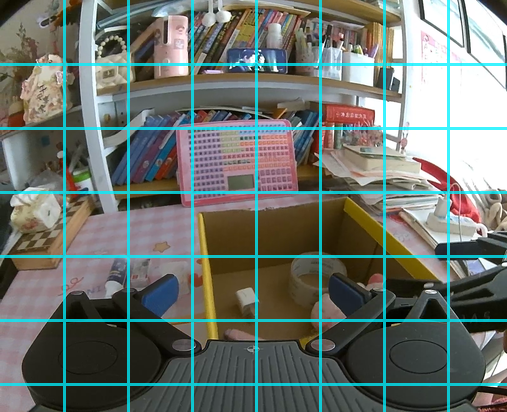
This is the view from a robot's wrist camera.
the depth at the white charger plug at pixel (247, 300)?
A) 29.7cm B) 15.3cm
A

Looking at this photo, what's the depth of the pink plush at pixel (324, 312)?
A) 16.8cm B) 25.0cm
B

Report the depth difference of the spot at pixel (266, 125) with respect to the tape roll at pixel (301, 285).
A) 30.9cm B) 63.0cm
A

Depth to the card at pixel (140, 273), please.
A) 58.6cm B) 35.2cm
B

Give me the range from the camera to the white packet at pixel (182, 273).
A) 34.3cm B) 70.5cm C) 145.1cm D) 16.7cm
A

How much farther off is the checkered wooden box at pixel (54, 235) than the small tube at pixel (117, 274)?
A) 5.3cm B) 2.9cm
A

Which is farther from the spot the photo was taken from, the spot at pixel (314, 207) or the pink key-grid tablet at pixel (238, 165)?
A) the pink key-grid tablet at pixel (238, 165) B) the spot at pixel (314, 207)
A

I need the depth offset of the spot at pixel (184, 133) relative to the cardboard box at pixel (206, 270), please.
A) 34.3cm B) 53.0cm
A

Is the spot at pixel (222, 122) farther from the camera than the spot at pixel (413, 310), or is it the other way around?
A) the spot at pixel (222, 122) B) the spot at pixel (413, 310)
A

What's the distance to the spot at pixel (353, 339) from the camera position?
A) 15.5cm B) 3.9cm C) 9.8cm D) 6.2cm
D

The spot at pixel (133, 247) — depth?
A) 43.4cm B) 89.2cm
A

